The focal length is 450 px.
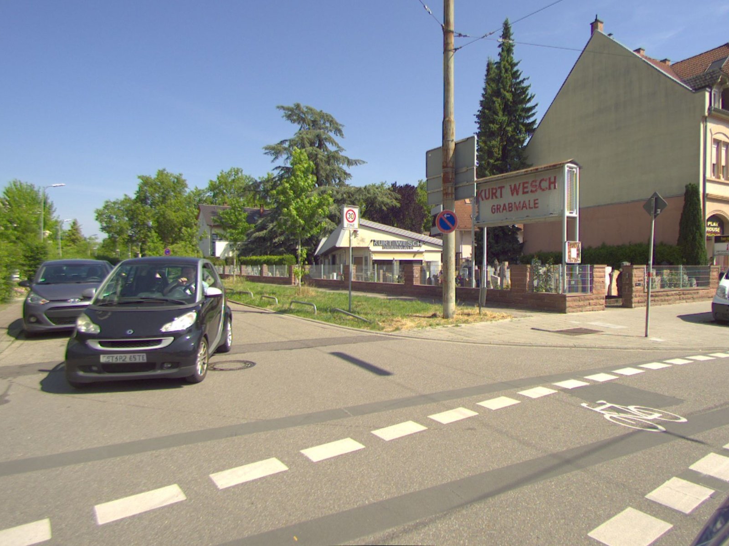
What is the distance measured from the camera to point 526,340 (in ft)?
28.2

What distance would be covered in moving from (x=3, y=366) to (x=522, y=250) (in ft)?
107

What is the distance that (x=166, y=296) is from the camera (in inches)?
228

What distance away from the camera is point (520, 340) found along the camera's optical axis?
861cm

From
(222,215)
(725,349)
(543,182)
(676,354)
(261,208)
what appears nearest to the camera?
(676,354)

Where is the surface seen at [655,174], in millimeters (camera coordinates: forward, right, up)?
(25082, 16628, 5391)

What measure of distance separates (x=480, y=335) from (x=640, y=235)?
72.2 ft

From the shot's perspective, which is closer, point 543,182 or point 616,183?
point 543,182

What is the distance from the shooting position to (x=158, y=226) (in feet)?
261

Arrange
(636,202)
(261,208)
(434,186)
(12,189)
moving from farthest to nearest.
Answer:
1. (261,208)
2. (12,189)
3. (636,202)
4. (434,186)

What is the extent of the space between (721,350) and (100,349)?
9700mm

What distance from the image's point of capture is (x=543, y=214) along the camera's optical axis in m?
14.7

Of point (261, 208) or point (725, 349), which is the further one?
point (261, 208)

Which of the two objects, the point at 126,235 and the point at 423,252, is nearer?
the point at 423,252

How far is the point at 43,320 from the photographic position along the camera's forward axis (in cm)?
886

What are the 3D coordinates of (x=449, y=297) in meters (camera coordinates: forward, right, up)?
(17.62, 3.35, -0.92)

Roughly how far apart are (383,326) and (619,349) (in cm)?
485

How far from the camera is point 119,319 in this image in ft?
17.6

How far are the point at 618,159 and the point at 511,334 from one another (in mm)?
22979

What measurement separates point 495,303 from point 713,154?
17.6 meters

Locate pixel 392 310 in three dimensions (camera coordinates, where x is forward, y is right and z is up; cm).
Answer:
(1332, 82, -106)

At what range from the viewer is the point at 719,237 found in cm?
2263

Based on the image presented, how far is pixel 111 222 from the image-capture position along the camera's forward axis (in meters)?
79.8
